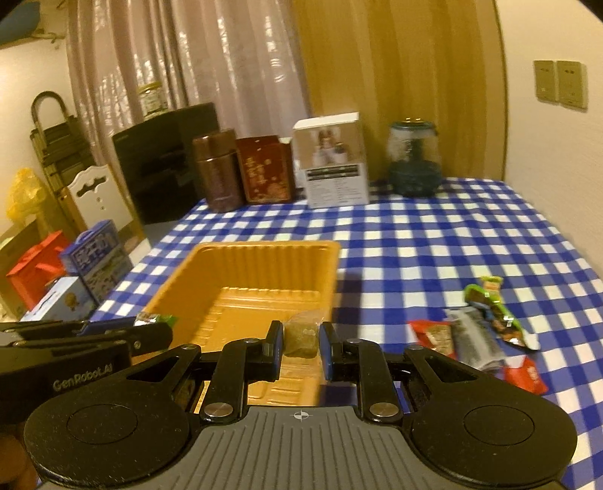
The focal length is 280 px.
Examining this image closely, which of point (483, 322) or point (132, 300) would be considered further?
point (132, 300)

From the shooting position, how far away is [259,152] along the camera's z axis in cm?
59.6

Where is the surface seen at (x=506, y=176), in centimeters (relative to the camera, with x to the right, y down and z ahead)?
(55.6, -22.8, 59.1)

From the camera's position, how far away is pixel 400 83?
538 mm

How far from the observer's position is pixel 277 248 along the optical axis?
1.247 ft

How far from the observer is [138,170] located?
2.794ft

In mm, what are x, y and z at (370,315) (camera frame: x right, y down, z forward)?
(83, 65, 329)

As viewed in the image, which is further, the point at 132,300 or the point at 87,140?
the point at 87,140

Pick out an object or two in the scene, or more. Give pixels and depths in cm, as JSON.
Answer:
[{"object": "checked cloth", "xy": [433, 241], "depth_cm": 43.3}, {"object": "brownish snack", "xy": [302, 334], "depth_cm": 13.2}]

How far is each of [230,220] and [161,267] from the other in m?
0.198

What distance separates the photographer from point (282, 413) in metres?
0.057

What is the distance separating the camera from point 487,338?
23.7 cm

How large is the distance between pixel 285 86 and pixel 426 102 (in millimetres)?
1001

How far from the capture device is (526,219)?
17.14 inches

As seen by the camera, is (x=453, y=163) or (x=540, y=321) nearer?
(x=540, y=321)

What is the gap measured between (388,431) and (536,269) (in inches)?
17.30

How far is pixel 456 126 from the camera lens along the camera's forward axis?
0.566 metres

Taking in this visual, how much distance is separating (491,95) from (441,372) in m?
0.750
